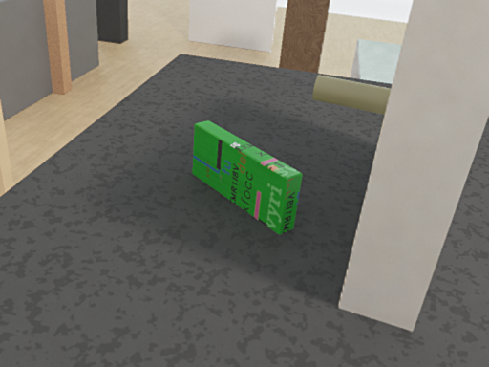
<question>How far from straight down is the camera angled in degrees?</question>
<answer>~61 degrees</answer>
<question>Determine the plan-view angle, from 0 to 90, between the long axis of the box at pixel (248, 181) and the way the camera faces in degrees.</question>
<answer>~44 degrees</answer>
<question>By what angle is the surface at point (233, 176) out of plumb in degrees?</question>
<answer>~0 degrees</answer>
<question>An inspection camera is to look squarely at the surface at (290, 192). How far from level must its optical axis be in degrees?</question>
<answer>~1 degree</answer>
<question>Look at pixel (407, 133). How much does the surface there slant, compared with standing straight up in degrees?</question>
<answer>~0 degrees</answer>
